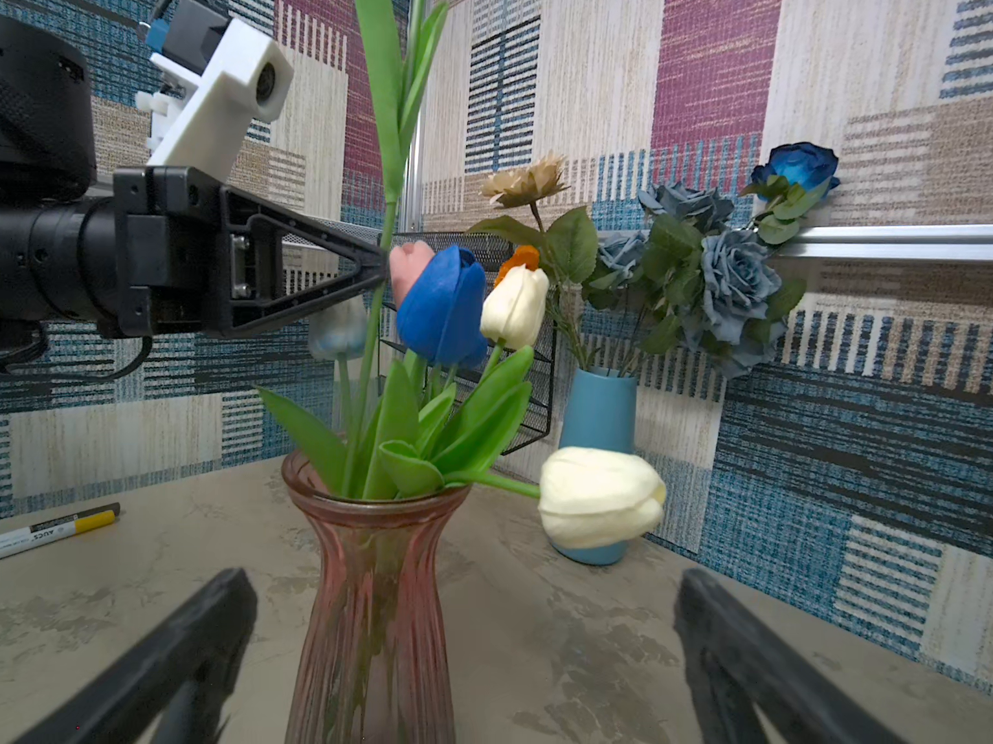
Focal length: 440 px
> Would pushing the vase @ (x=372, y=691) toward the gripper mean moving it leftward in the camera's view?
No.
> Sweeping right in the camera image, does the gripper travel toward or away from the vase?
Away from.
